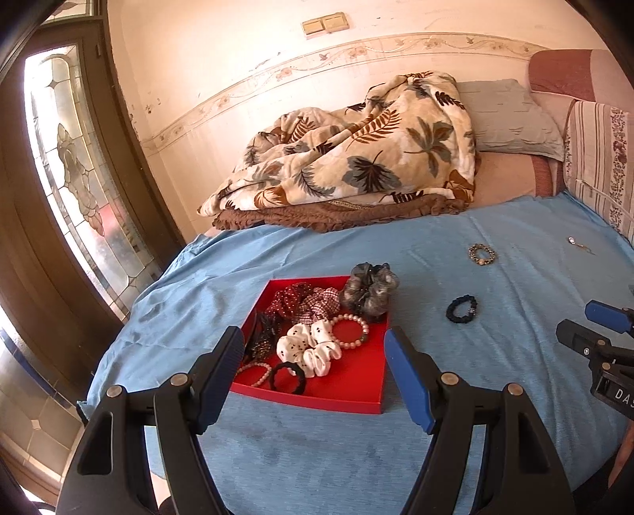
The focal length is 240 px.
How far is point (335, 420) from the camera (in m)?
0.251
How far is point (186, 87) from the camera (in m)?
0.795
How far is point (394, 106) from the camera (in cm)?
56.3
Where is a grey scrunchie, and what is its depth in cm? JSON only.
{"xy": [371, 291], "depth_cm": 33.9}
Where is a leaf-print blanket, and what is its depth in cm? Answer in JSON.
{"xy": [357, 151], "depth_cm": 57.0}
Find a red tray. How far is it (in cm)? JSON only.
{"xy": [349, 392], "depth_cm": 27.9}
